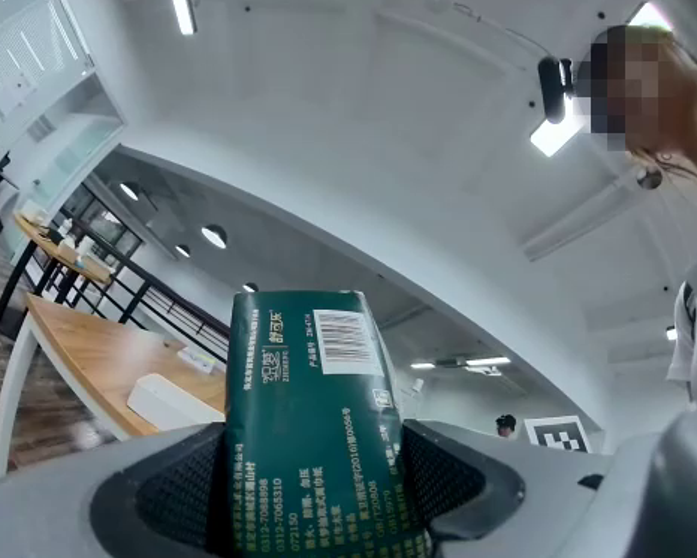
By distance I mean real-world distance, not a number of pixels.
How far is the spot at pixel (277,201) from the spot at pixel (244,108)?
Answer:
Around 177 centimeters.
Would you say the spot at pixel (207,145) lies more than 400 centimeters from where the camera is? Return a boolean.
Answer:
False
Estimate the distance that separates the spot at pixel (376,136) and the spot at pixel (207,145).
Answer:
My estimate is 197 centimeters.
I'd like to know which is nearer the camera: the spot at pixel (497,365) or the spot at pixel (278,196).
Answer:
It looks like the spot at pixel (278,196) is nearer.
